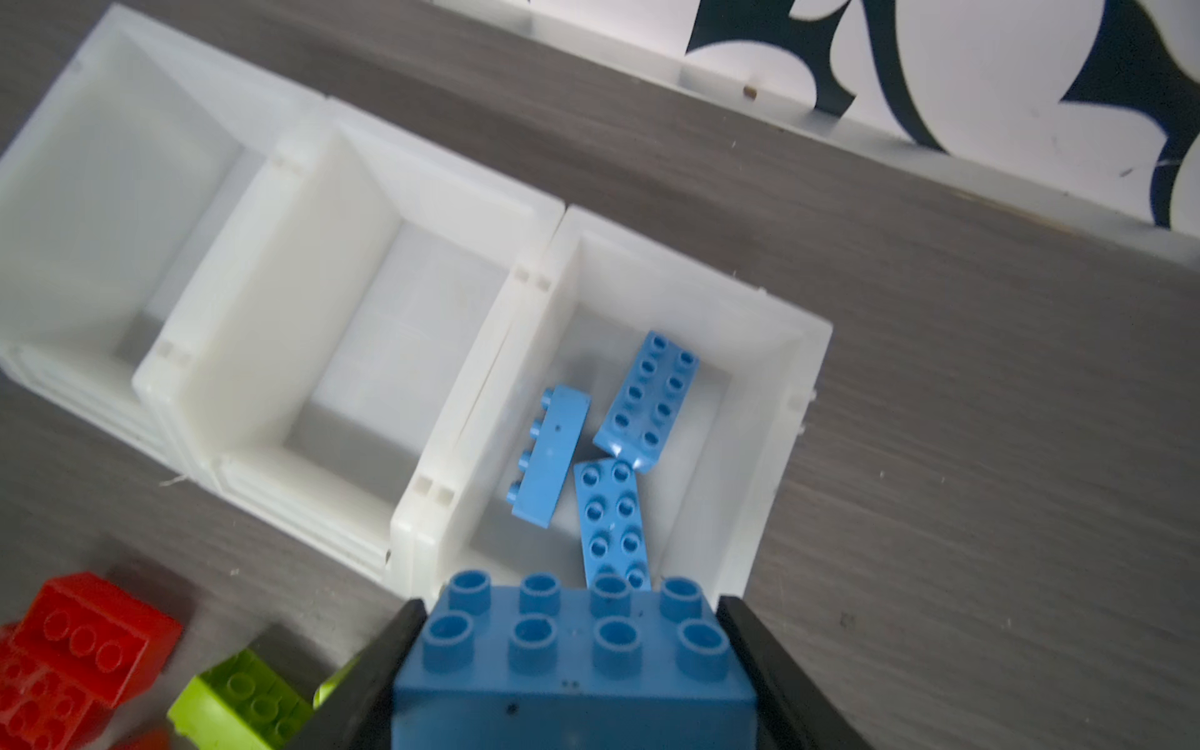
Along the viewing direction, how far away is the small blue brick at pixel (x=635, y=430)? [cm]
About 20.5 centimeters from the camera.

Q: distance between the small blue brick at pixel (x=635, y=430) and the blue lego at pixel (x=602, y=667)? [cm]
Somewhere around 13.4 centimeters.

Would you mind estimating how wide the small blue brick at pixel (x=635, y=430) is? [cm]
Just about 3.0 centimeters.

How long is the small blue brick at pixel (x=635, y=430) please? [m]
It measures roughly 0.063 meters.

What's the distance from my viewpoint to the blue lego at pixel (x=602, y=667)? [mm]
Depth: 75 millimeters.

